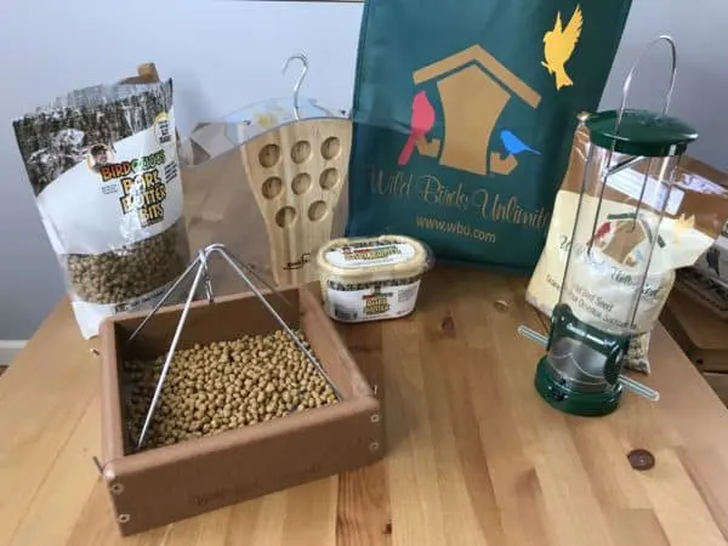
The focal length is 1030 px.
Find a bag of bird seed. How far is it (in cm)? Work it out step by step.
Location: (108, 194)
Opposite edges: (96, 87), (123, 308)
Apparent size = sqrt((123 - 96)^2 + (308 - 87)^2) = 223 px
Actual size: about 24.6 cm
Distance = focal length * actual size / apparent size = 1030 * 24.6 / 223 = 113.6 cm
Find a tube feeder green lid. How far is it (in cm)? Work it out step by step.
Location: (641, 132)
Opposite edges: (587, 128), (695, 138)
Apparent size = sqrt((695 - 587)^2 + (138 - 128)^2) = 108 px
Actual size: about 10.8 cm
Distance = focal length * actual size / apparent size = 1030 * 10.8 / 108 = 103.0 cm
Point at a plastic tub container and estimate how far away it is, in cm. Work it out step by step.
Location: (371, 277)
Opposite edges: (322, 288), (433, 262)
Apparent size = sqrt((433 - 322)^2 + (288 - 262)^2) = 114 px
Actual size: about 13.8 cm
Distance = focal length * actual size / apparent size = 1030 * 13.8 / 114 = 124.7 cm
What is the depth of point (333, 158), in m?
1.259
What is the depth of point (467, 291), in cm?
134.4
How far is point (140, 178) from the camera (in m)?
1.142
